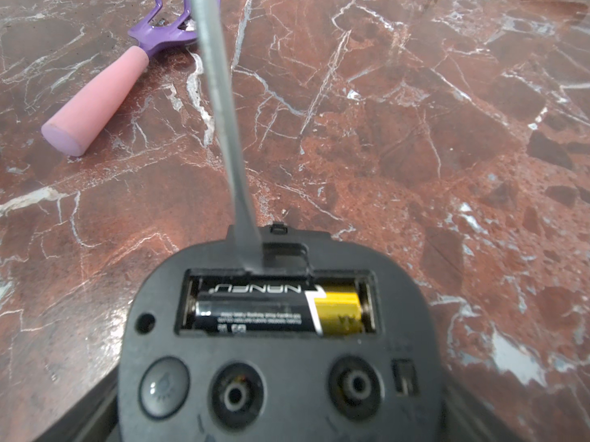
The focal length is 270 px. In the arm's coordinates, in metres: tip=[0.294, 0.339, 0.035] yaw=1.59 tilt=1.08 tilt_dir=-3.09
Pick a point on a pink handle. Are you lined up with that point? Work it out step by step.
Pink handle: at (97, 93)
Spot straight below the gripper: (280, 366)
Gap right in the picture ≈ -0.130 m
Gap up in the picture ≈ 0.156 m
Picture right, in the arm's axes = (cos(yaw), sin(yaw)) = (cos(1.59), sin(1.59)) = (-0.019, 1.000)
Picture up, in the arm's axes = (-sin(yaw), cos(yaw)) = (-1.000, -0.019)
Move = gap right × picture right + gap up × picture up = -0.130 × (-0.019, 1.000) + 0.156 × (-1.000, -0.019) = (-0.154, -0.133) m
Goal = tip + move = (0.294, 0.339) + (-0.154, -0.133) = (0.140, 0.206) m
Distance to move = √((-0.154)² + (-0.133)²) = 0.203 m
Lined up (within 0.02 m)? 0.203 ≥ 0.02, so no
